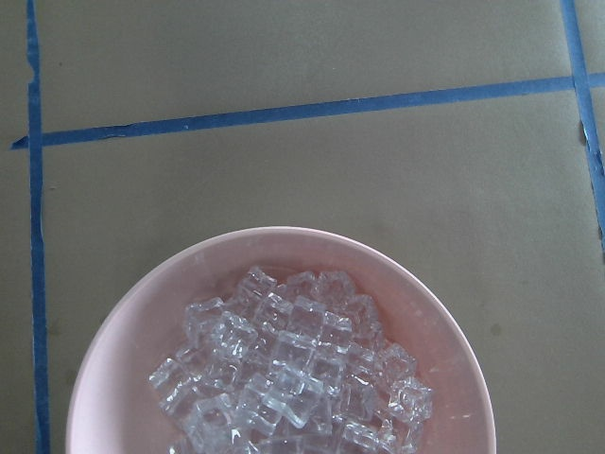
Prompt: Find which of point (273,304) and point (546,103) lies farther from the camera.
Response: Point (546,103) is deeper.

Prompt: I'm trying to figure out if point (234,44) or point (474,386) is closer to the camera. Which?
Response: Point (474,386) is the nearer one.

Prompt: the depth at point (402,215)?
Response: It's roughly 31.5 cm from the lens.

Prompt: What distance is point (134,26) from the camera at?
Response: 33.4 cm or so.

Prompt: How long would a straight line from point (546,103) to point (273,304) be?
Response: My estimate is 24.6 cm.

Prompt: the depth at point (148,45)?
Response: I'd say 33.2 cm.

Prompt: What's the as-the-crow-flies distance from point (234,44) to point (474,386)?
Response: roughly 28.0 cm

